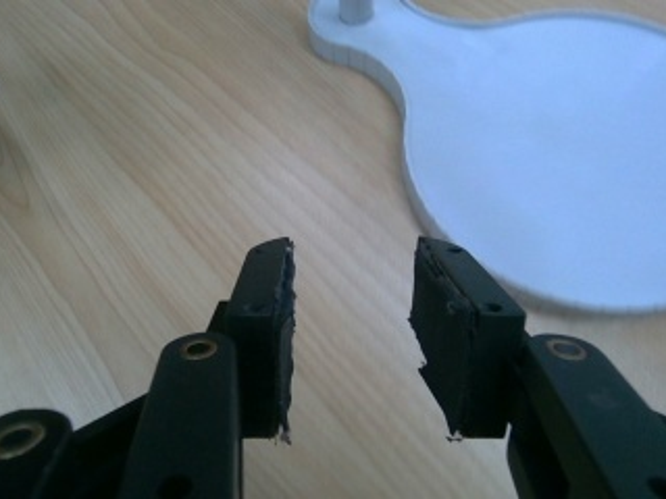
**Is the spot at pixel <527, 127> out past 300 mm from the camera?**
Nope

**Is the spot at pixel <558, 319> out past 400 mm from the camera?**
Nope

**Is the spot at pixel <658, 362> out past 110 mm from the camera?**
Yep

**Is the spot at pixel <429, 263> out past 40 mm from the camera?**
Yep

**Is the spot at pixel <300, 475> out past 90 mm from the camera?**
Yep

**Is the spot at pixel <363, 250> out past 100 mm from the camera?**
Yep

